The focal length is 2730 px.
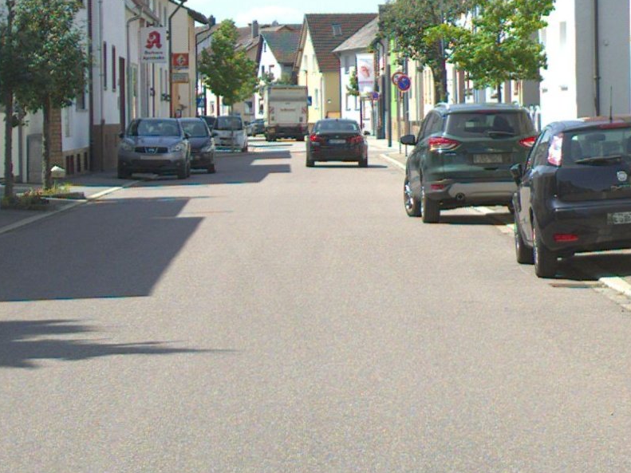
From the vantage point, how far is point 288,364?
16689 mm

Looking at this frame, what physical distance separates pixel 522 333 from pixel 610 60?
114 ft

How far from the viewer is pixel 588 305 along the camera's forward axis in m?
21.8

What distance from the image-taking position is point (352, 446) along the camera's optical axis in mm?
12427

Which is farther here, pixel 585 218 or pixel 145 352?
pixel 585 218

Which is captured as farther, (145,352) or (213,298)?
(213,298)

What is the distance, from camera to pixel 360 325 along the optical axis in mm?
19706

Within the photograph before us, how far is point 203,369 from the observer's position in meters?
16.2

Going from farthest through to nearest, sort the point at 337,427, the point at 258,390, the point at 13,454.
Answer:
1. the point at 258,390
2. the point at 337,427
3. the point at 13,454

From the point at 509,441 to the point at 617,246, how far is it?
13632 millimetres

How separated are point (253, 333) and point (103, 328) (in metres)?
1.45

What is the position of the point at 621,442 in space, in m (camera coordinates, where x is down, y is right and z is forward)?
(0.95, 1.42, 12.73)

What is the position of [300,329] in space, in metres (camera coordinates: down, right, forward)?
(0.65, -0.11, 19.38)

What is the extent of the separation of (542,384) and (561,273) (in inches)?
433

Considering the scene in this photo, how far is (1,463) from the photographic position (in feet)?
39.2

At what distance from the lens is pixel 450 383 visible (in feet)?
51.0

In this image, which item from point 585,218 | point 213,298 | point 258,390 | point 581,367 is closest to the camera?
point 258,390

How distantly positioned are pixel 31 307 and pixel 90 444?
376 inches

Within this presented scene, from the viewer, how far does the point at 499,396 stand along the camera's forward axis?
1479cm

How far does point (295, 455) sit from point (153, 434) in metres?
1.04

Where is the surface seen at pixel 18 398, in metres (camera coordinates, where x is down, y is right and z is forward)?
(0.86, -1.59, 14.68)

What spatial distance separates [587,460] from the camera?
473 inches

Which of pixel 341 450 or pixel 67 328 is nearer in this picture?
pixel 341 450
